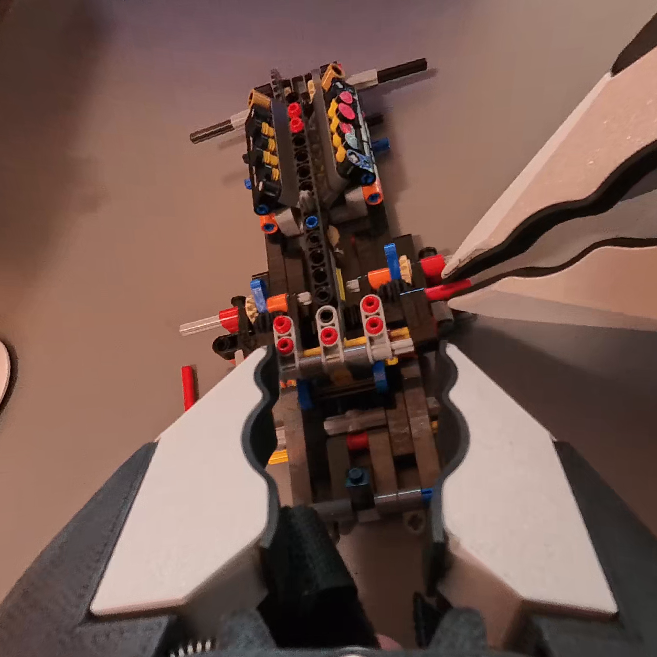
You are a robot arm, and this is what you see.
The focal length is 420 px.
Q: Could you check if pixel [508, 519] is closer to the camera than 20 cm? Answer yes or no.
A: Yes.
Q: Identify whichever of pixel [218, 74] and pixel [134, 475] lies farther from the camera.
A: Pixel [218, 74].
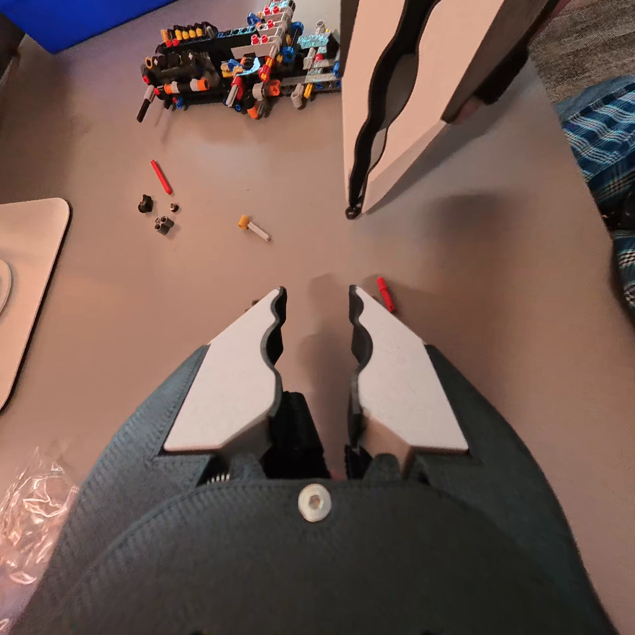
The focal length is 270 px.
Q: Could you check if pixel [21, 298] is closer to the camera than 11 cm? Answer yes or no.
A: No.
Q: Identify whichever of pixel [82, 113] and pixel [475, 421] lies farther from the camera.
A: Pixel [82, 113].
